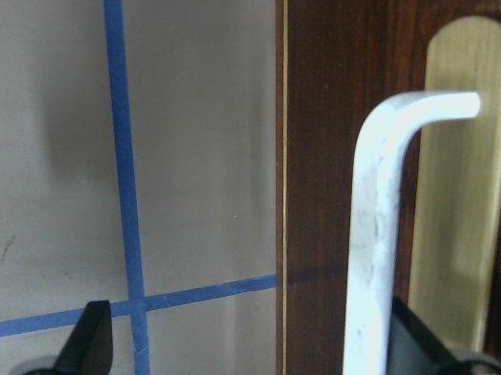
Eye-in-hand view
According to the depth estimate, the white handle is 0.126 m from the camera.
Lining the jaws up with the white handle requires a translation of 0.042 m right and 0.069 m up.
